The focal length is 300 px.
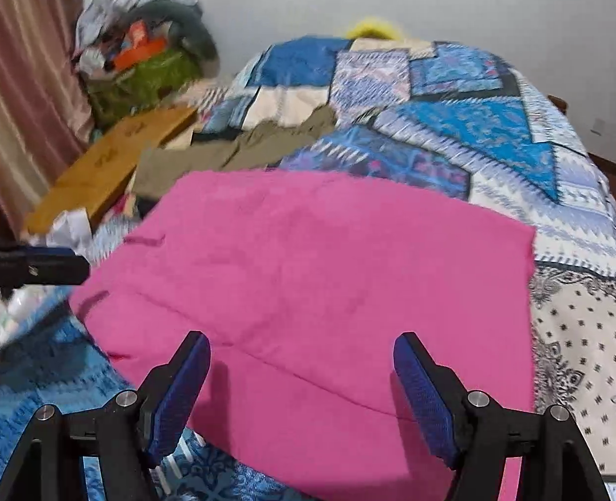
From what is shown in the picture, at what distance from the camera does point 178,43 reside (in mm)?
1288

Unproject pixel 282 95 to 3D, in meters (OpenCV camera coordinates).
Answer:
(-0.055, -0.342, 0.612)

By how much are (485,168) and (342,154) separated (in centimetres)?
17.1

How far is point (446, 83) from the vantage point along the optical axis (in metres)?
0.509

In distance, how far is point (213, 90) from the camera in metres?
0.920

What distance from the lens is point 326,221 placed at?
0.213 meters

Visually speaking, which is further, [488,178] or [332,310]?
[488,178]

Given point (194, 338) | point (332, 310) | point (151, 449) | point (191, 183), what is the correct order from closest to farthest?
point (151, 449) → point (194, 338) → point (332, 310) → point (191, 183)

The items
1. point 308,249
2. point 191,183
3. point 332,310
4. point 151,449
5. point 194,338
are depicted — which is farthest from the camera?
point 191,183

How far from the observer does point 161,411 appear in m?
0.066

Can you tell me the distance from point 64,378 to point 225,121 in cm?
55.6

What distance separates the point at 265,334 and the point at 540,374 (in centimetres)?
20.1

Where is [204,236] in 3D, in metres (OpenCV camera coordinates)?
(-0.073, -0.010, 0.210)

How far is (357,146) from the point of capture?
0.313 meters

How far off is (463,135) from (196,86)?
99.9cm

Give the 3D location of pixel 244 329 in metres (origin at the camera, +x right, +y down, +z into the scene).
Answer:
(-0.033, 0.041, 0.151)

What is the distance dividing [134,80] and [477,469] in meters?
1.727

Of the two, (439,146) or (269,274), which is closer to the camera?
(269,274)

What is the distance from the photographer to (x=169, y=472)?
100mm

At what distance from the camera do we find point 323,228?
8.22 inches

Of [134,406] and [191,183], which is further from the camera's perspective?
[191,183]

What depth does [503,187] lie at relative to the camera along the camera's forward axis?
0.290 m
